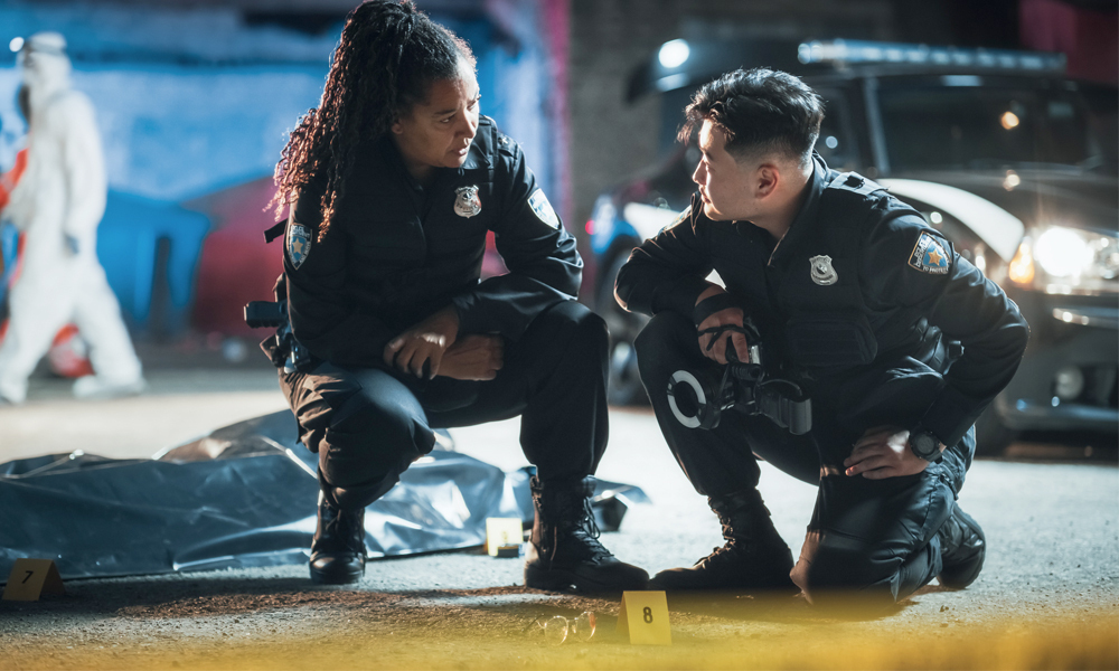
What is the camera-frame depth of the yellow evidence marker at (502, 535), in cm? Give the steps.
Opposite edges: (504, 517), (504, 557)
True size parallel to the image plane: about 7.7 cm
Apparent size = 557 - 517 = 40 px
Focal length: about 3680 px
Depth = focal length * true size / apparent size = 3680 * 7.7 / 40 = 708.4 cm
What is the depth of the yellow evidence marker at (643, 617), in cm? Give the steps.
Opposite edges: (617, 619), (669, 619)
True size parallel to the image plane: about 9.1 cm
Apparent size = 669 - 617 = 52 px
Depth = focal length * true size / apparent size = 3680 * 9.1 / 52 = 644.0 cm
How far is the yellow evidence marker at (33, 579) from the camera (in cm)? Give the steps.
Opposite edges: (3, 591), (65, 591)
True size parallel to the image plane: about 11.2 cm
Apparent size = 65 - 3 = 62 px
Depth = focal length * true size / apparent size = 3680 * 11.2 / 62 = 664.8 cm
